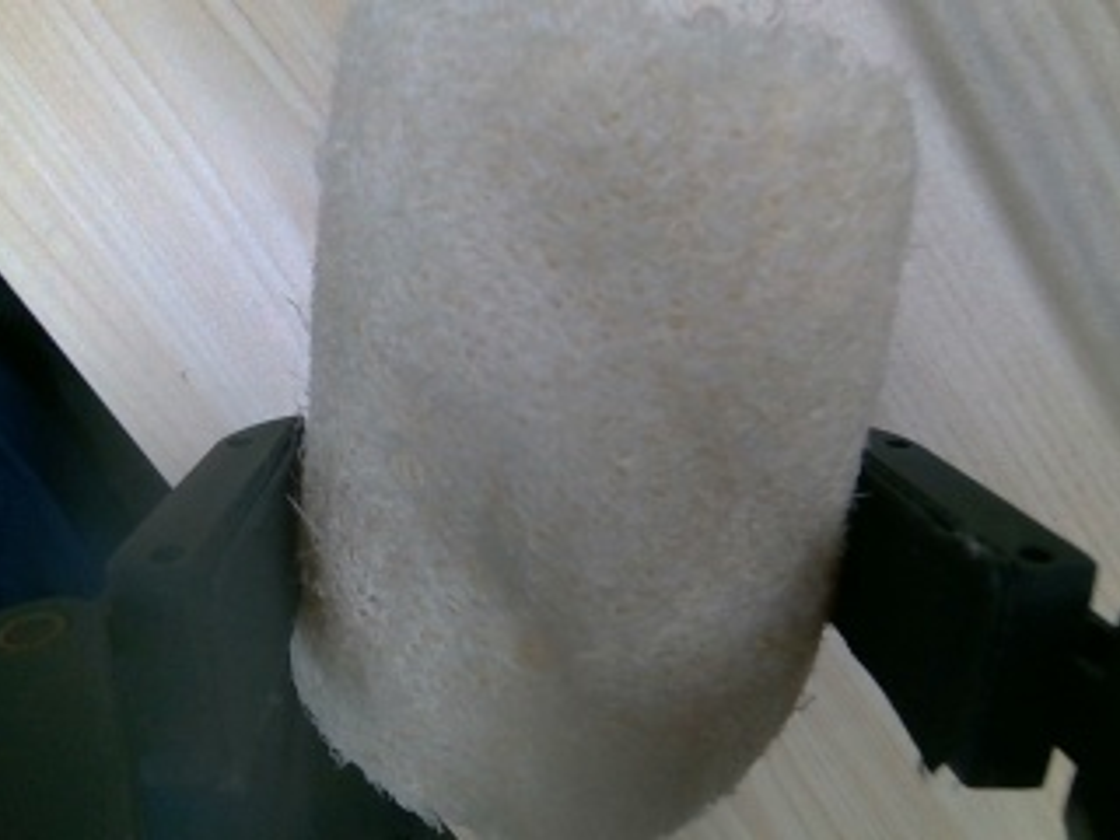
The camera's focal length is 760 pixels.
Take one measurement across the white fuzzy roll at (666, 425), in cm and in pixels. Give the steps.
Actual size ~ 5.4 cm
Opposite edges: (314, 403), (862, 438)
Size in pixels = sqrt((862 - 314)**2 + (438 - 403)**2) = 549 px
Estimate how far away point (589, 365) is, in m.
0.065
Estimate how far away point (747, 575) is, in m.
0.074
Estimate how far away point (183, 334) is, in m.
0.168
